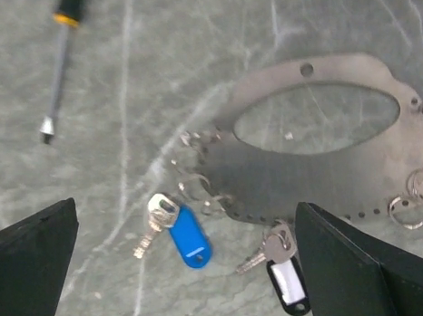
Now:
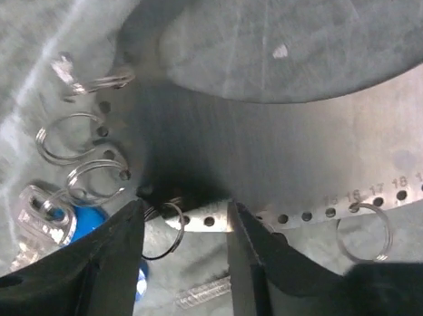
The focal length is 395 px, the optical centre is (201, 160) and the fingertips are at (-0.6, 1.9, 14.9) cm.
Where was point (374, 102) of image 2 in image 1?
[339, 160]
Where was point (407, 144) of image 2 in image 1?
[361, 185]
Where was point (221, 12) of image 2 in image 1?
[261, 116]
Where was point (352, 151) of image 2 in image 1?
[329, 186]
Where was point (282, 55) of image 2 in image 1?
[290, 137]
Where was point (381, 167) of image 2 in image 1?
[347, 197]
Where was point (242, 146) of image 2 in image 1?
[270, 177]
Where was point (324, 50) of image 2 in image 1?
[311, 136]
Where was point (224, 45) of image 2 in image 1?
[261, 132]
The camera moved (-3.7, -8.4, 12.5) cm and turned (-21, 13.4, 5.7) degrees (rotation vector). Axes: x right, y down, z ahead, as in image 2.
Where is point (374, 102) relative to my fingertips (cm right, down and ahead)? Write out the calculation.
In image 1: (339, 160)
Lens distortion: small
Corrected for the turn = (339, 160) rotated by (21, -13.4, -5.7) degrees = (239, 2)
Parallax in x = 239 - 374 = -135 px
Pixels from centre = 239 - 201 = 38 px
Depth = (focal length * move right - pixels from centre * move ahead) / parallax = (395 * (-3.7) - 38 * 12.5) / (-135) = (-1461.5 - 475) / (-135) = -1936.5 / (-135) = 14.3 cm
Right of the camera = (x - centre x) * depth / focal length = (374 - 201) * 14.3 / 395 = 6.3 cm
Down from the camera = (y - centre y) * depth / focal length = (102 - 160) * 14.3 / 395 = -2.1 cm
Offset = (right, down, depth) - fingertips = (6.3, -2.1, 14.3) - (-0.6, 1.9, 14.9) = (6.9, -4.0, -0.6) cm
If I closed now, would that point be between the fingertips? no
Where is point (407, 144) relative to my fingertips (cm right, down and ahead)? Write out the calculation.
In image 1: (361, 185)
Lens distortion: small
Corrected for the turn = (361, 185) rotated by (21, -13.4, -5.7) degrees = (260, 28)
Parallax in x = 260 - 407 = -147 px
Pixels from centre = 260 - 201 = 59 px
Depth = (focal length * move right - pixels from centre * move ahead) / parallax = (395 * (-3.7) - 59 * 12.5) / (-147) = (-1461.5 - 737.5) / (-147) = -2199 / (-147) = 15.0 cm
Right of the camera = (x - centre x) * depth / focal length = (407 - 201) * 15.0 / 395 = 7.8 cm
Down from the camera = (y - centre y) * depth / focal length = (144 - 160) * 15.0 / 395 = -0.6 cm
Offset = (right, down, depth) - fingertips = (7.8, -0.6, 15.0) - (-0.6, 1.9, 14.9) = (8.4, -2.5, 0.1) cm
If I closed now, would that point be between the fingertips? no
